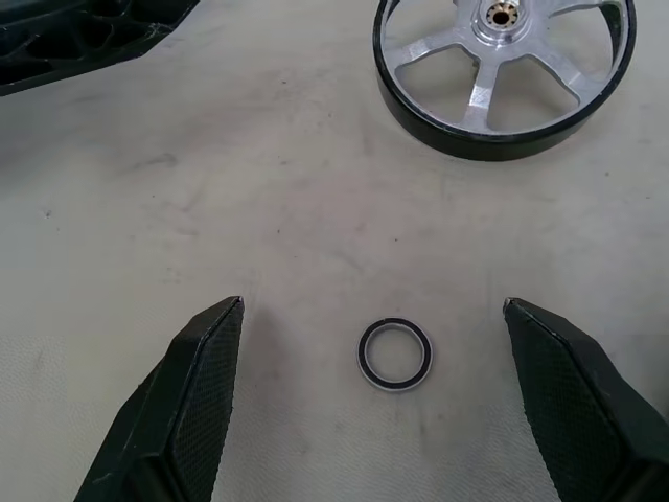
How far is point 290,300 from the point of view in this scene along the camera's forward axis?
0.398 feet

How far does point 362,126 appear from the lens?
15.1 centimetres

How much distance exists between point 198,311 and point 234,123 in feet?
0.248

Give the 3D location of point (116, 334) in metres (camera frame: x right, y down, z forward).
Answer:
(-0.063, 0.025, 0.122)

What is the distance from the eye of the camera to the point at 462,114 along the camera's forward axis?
148mm

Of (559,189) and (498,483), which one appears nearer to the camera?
(498,483)

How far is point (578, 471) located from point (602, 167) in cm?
10.1

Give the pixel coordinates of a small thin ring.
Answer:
(394,356)

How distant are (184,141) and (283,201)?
50 millimetres

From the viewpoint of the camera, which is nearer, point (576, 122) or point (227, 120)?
point (576, 122)

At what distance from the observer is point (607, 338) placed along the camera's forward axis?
0.349 ft

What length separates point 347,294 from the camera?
12.1 centimetres

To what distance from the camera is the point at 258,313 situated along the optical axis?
0.121 metres

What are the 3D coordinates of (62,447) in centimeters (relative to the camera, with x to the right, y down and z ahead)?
(-7.1, 5.3, 10.9)

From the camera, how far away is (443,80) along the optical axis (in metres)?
0.156

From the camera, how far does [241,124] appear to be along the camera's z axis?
0.516ft

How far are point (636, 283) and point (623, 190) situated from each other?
0.106ft

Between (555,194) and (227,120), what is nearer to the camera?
(555,194)
